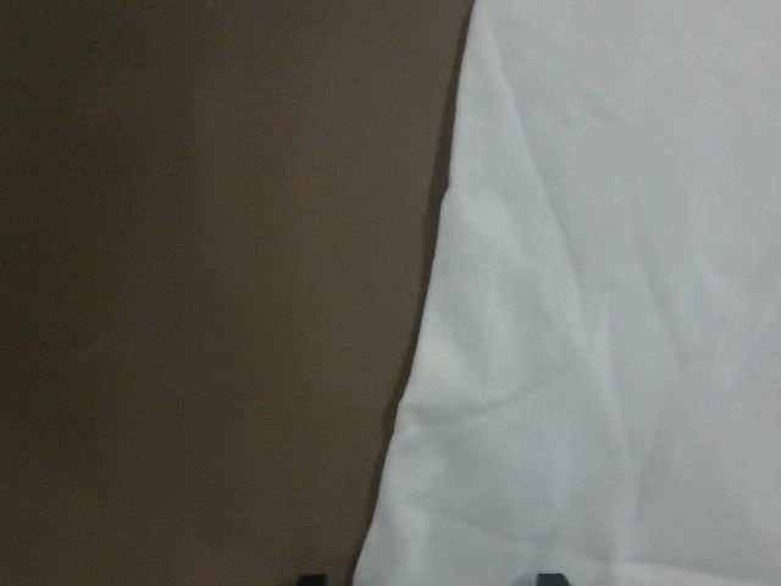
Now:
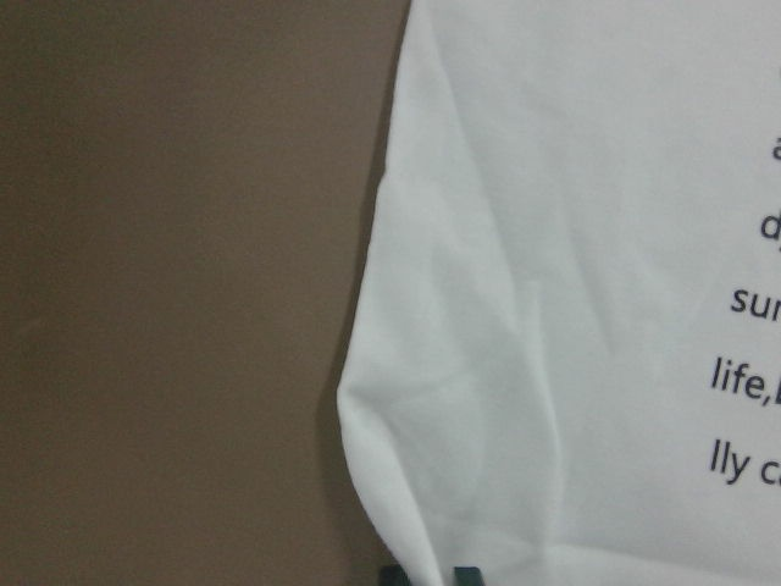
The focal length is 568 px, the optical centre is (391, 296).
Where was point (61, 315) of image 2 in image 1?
[122, 336]
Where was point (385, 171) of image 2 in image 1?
[448, 185]
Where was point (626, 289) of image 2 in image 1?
[695, 301]
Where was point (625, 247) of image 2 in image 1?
[693, 257]
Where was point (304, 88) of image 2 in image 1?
[364, 101]
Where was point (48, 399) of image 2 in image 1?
[109, 422]
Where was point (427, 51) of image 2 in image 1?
[489, 61]
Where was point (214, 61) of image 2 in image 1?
[273, 75]
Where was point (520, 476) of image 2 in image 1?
[591, 495]
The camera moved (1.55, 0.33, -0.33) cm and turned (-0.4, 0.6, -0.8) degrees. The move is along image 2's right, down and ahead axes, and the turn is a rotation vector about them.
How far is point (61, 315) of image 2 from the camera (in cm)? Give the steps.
Match in image 1: (122, 336)
Lens distortion: small
Corrected for the turn = (122, 336) rotated by (0.4, -0.6, 0.8) degrees = (114, 328)
Shift in x = 114 - 61 = 53 px
Pixels from centre = 114 - 391 = -277 px
Depth = (focal length * move right - pixels from centre * move ahead) / shift = (568 * 1.55 - (-277) * (-0.33)) / 53 = (880.4 - 91.41) / 53 = 788.99 / 53 = 14.9 cm
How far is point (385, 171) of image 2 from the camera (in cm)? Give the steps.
Match in image 1: (448, 185)
Lens distortion: small
Corrected for the turn = (448, 185) rotated by (0.4, -0.6, 0.8) degrees = (444, 182)
Shift in x = 444 - 385 = 59 px
Pixels from centre = 444 - 391 = 53 px
Depth = (focal length * move right - pixels from centre * move ahead) / shift = (568 * 1.55 - 53 * (-0.33)) / 59 = (880.4 - (-17.49)) / 59 = 897.89 / 59 = 15.2 cm
